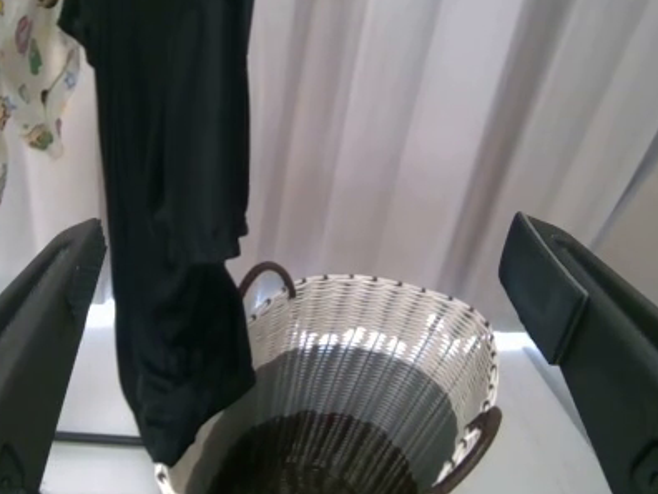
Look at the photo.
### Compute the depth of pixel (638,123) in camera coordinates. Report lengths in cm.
121.6

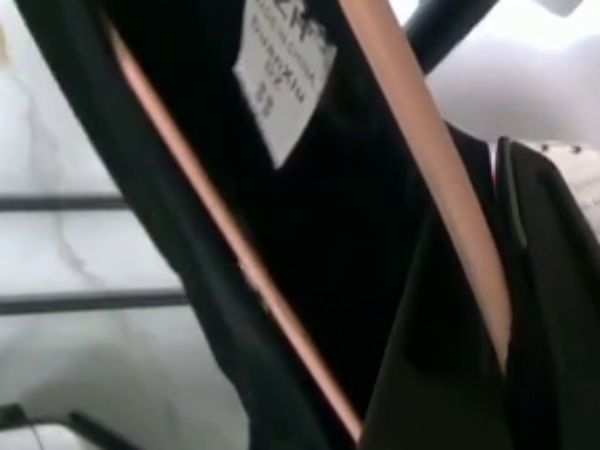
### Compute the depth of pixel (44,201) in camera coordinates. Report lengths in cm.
106.6

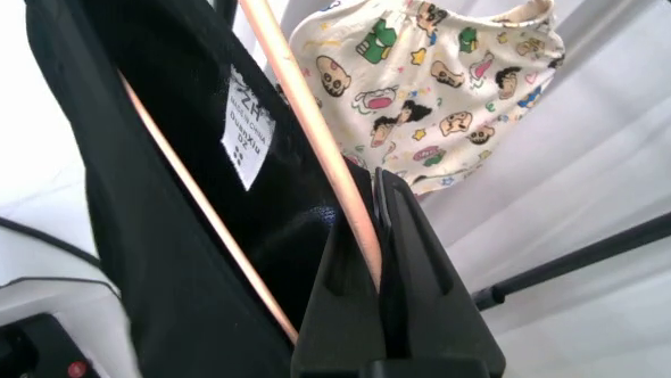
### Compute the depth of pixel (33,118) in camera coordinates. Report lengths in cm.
113.5

